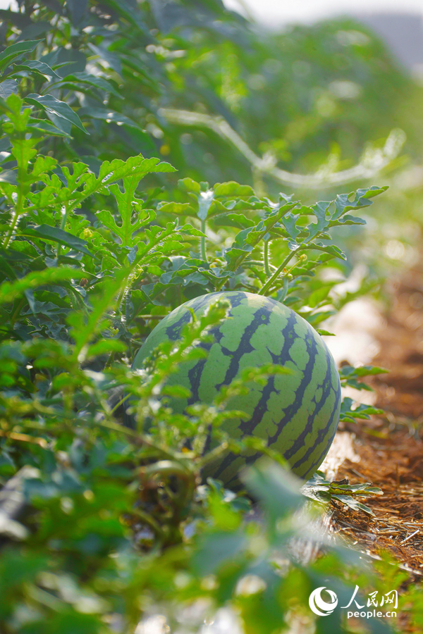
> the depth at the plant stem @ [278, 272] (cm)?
78.9 cm
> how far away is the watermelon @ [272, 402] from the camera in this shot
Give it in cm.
70.9 cm
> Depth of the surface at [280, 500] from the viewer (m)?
0.468 m
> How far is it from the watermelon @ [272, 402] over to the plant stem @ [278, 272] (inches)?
6.5 in
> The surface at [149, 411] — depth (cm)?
58.2 cm
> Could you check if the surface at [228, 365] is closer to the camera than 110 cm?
Yes
